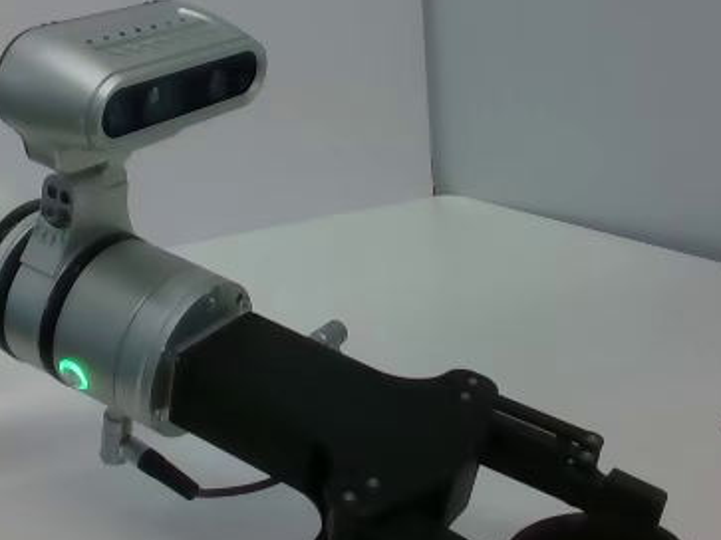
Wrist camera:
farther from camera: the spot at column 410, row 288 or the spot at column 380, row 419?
spot at column 410, row 288
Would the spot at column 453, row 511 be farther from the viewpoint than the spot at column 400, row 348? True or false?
false
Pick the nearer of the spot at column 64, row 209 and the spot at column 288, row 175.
spot at column 64, row 209
